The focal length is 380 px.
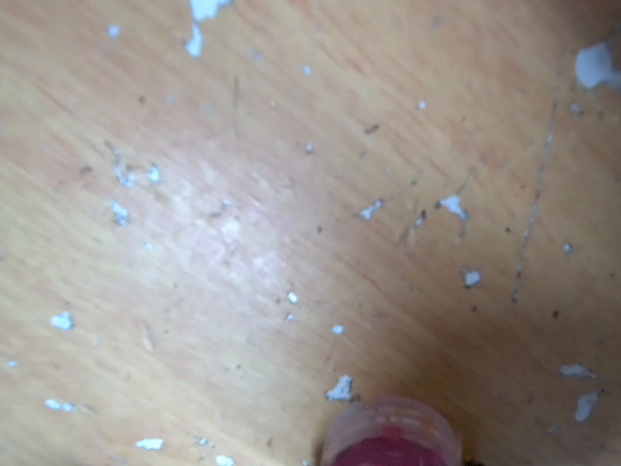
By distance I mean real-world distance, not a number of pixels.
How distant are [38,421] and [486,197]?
0.121 m

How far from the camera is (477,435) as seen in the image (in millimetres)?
84

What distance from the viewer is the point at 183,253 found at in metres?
0.086

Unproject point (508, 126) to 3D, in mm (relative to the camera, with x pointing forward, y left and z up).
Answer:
(65, -36, 18)

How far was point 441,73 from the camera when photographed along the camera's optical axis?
0.066 meters

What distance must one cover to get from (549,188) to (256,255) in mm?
60

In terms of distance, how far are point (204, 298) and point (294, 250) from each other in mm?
24

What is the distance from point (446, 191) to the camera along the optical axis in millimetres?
71

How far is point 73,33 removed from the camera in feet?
0.258

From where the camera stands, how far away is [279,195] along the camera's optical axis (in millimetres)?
78

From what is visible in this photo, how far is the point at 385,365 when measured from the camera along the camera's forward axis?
0.274 ft

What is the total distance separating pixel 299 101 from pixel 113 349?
0.227ft

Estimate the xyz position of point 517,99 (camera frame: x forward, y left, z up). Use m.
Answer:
(0.064, -0.037, 0.022)

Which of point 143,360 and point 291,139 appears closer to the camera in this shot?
point 291,139

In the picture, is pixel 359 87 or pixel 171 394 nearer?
pixel 359 87

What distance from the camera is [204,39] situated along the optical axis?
74mm

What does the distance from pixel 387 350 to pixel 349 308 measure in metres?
0.013

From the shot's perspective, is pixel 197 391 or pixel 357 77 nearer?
pixel 357 77

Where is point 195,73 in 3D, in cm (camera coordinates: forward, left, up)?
(7.6, 1.9, 2.6)

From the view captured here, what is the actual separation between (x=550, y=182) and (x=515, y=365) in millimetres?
38

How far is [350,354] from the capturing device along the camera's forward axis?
0.277ft
